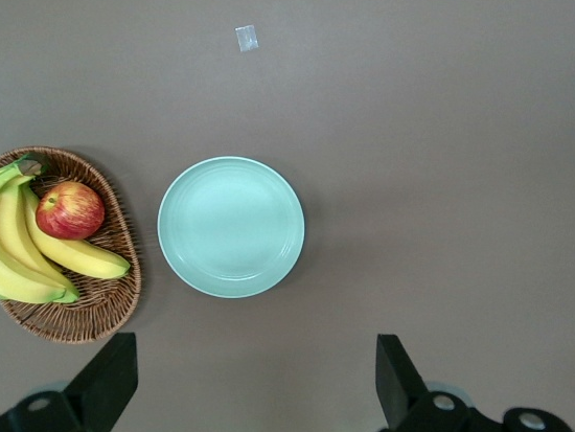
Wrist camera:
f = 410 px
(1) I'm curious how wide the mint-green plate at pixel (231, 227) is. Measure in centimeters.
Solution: 19.9
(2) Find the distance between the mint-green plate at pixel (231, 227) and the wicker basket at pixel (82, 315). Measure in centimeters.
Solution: 25.4
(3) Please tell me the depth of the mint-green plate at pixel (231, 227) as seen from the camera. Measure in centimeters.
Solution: 56.5
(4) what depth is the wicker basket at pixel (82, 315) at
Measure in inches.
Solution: 22.9
